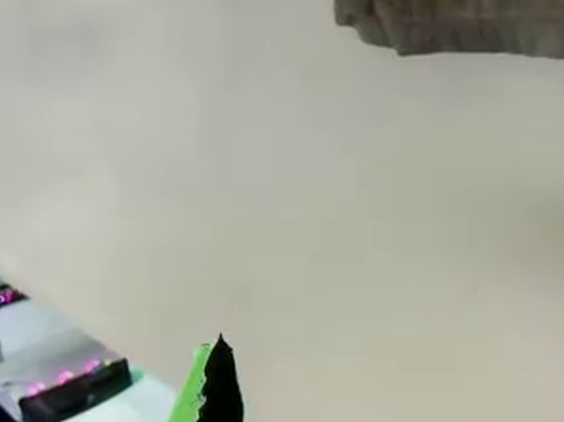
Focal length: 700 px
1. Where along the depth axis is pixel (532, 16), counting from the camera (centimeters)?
Roughly 23.9 cm from the viewpoint.
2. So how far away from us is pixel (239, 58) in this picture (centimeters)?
The camera is 37.3 cm from pixel (239, 58).
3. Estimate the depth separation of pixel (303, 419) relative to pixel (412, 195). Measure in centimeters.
Something like 10.2 cm.
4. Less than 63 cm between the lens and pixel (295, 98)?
Yes.
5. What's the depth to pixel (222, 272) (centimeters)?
About 43.5 cm.
